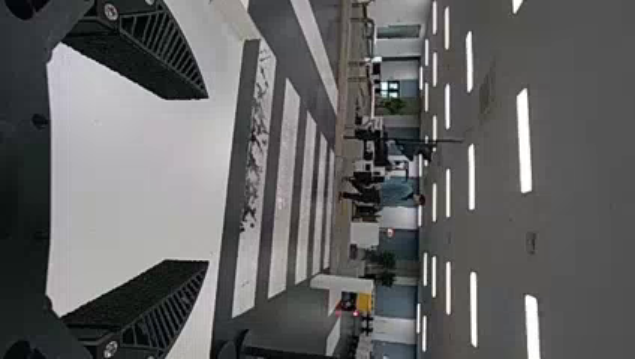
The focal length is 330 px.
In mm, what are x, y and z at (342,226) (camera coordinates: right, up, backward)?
(440, -1091, -7320)

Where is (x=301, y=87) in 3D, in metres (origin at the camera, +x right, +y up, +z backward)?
(-0.259, 1.130, -4.047)

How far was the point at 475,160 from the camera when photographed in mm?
6064

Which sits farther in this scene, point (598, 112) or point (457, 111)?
point (457, 111)

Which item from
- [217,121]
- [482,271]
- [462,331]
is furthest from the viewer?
[462,331]

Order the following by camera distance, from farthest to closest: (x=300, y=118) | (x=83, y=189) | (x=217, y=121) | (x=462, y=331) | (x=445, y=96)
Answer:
(x=445, y=96)
(x=462, y=331)
(x=300, y=118)
(x=217, y=121)
(x=83, y=189)

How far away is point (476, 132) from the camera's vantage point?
5985mm

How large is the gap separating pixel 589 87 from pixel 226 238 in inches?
125.64

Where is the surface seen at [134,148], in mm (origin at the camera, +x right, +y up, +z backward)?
(-241, 38, -413)

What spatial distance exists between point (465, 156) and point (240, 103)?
574.1 cm

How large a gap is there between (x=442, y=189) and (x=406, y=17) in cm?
646.6

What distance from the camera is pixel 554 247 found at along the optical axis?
3137 millimetres

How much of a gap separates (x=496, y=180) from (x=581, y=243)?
223.6 centimetres

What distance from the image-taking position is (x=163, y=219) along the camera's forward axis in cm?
47.4

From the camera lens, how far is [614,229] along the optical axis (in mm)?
2356

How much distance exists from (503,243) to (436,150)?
6.305 m

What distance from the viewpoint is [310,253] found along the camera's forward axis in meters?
4.728

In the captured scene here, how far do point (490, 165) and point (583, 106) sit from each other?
8.124ft

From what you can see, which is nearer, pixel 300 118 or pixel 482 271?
pixel 300 118

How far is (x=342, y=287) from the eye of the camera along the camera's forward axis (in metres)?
4.815

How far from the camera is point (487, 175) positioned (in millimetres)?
5294

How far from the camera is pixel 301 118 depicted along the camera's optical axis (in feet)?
13.415

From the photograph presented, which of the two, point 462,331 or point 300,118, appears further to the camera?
point 462,331
